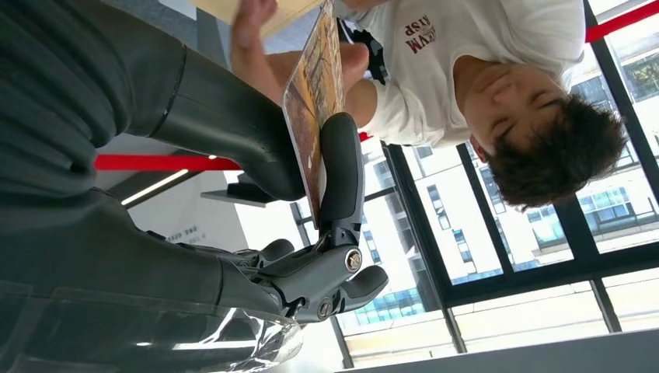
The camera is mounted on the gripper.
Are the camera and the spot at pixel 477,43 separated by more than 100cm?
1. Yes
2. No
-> 2
